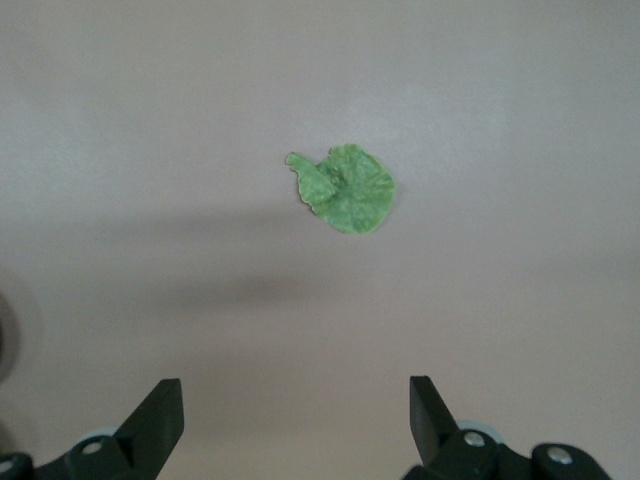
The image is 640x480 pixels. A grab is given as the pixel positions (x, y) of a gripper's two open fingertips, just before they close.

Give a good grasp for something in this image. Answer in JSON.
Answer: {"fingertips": [[297, 202], [327, 170]]}

